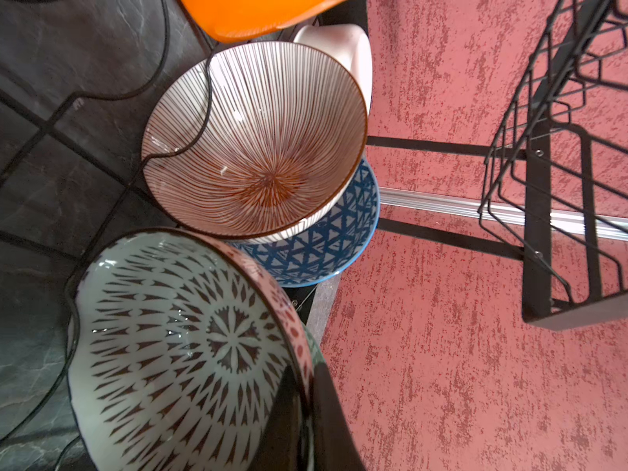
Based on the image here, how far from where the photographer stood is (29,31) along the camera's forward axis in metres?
0.095

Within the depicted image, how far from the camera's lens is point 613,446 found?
482 mm

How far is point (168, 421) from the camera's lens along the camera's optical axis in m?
0.126

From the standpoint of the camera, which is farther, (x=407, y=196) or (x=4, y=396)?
(x=407, y=196)

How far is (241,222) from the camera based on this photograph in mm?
150

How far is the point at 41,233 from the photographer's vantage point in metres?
0.110

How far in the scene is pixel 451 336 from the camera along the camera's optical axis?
60.6 centimetres

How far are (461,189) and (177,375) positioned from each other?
75.2cm

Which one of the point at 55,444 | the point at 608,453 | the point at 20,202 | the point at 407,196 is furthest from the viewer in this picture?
the point at 407,196

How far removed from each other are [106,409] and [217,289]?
0.069 metres

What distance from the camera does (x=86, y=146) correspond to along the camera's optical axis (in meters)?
0.119

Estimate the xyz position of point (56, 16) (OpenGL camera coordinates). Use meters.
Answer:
(-0.106, 0.084, -0.101)

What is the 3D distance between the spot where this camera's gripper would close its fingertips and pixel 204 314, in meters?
0.066

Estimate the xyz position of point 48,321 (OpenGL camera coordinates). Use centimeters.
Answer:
(-12.5, -3.8, -11.8)

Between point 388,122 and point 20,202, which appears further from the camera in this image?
point 388,122

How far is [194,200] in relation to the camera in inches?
5.55

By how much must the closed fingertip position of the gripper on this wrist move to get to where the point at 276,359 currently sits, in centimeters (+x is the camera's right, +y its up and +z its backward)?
(-1.3, -0.3, -2.4)

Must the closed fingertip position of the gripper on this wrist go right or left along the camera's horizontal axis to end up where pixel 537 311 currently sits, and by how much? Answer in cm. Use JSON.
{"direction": "right", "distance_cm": 16.3}

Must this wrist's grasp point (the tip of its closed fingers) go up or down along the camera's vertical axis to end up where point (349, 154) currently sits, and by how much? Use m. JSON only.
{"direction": "up", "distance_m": 0.086}

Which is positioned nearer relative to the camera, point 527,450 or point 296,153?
point 296,153

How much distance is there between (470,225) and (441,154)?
8.27 inches

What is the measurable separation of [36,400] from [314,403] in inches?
5.54

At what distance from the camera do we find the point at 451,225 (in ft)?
2.400

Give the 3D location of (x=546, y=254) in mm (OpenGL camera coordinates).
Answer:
(178, -14, -214)

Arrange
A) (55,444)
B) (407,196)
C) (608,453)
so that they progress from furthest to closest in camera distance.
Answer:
(407,196) → (608,453) → (55,444)

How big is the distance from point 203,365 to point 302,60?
165mm

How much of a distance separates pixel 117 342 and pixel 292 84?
160 millimetres
